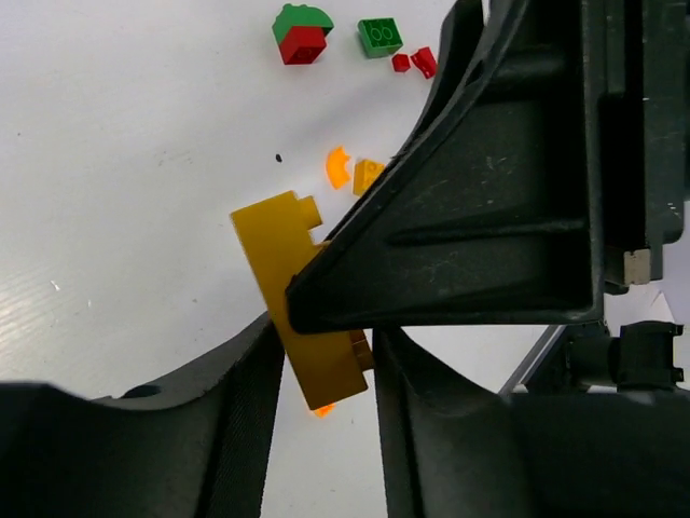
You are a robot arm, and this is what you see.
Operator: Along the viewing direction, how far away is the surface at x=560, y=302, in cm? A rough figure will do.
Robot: About 10 cm
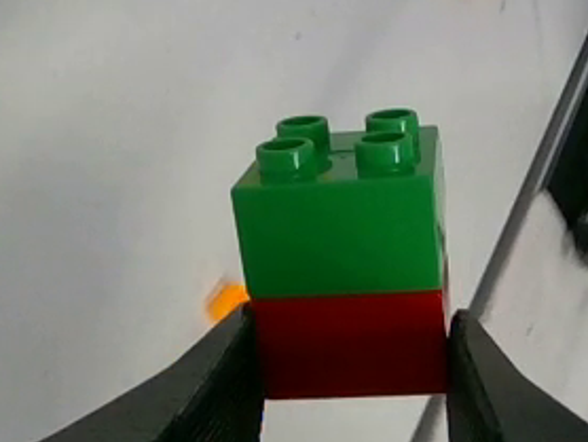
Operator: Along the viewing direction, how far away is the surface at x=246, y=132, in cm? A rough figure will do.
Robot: About 37 cm
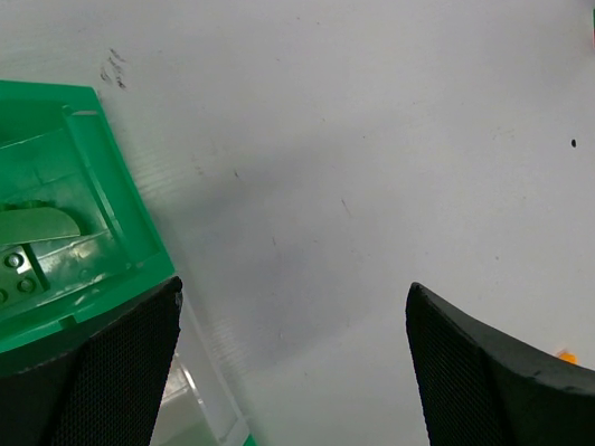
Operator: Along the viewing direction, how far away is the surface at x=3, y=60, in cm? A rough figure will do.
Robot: About 27 cm
